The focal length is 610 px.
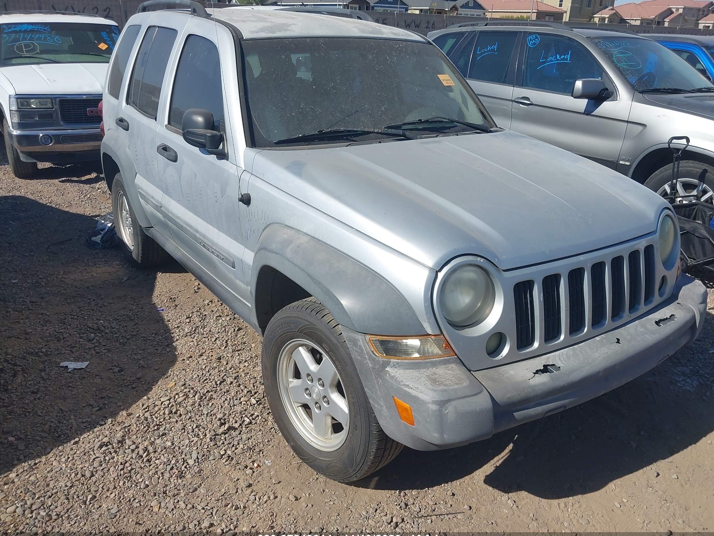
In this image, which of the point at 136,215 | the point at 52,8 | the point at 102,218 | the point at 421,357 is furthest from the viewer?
the point at 52,8

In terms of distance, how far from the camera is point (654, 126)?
559 cm

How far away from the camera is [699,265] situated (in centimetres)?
453

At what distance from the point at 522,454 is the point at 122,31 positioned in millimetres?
4376

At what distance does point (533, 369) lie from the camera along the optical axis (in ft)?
7.84

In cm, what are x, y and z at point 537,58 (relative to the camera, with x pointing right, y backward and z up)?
(201, -675, 233)

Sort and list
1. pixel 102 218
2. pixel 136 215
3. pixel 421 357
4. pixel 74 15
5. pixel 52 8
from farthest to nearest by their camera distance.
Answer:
pixel 52 8 → pixel 74 15 → pixel 102 218 → pixel 136 215 → pixel 421 357

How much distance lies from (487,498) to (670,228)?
160 cm

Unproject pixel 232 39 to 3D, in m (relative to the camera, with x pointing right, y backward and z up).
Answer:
(-0.70, -3.40, 1.28)

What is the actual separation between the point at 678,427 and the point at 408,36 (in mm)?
2919

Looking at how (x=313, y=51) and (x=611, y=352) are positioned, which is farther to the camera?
(x=313, y=51)

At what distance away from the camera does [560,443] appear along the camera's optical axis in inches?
123

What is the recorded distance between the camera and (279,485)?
2.85m

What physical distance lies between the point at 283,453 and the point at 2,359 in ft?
6.56

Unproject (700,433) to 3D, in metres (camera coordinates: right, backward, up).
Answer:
(1.82, -3.22, -0.88)

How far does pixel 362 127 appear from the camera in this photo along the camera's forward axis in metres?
3.41

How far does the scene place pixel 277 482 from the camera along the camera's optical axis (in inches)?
113

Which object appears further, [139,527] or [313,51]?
[313,51]

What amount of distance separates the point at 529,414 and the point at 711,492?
3.89 ft

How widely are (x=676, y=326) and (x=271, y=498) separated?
6.59 feet

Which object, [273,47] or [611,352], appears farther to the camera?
[273,47]

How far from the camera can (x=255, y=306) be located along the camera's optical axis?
3141 mm

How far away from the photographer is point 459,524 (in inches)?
104
